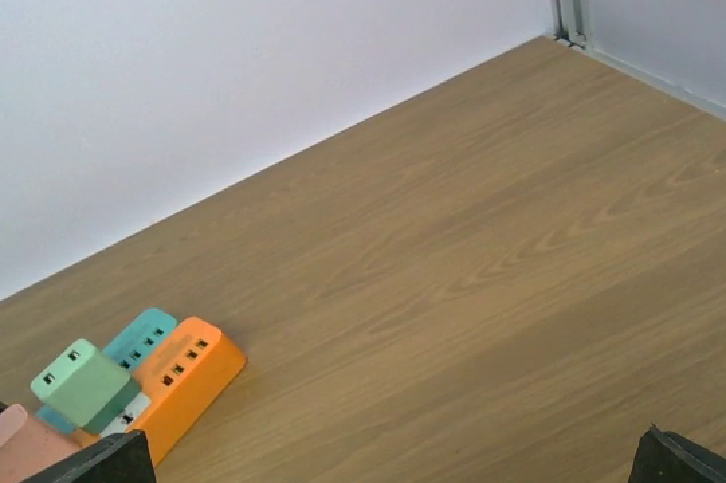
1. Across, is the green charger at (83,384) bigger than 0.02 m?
yes
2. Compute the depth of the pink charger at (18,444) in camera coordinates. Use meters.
0.287
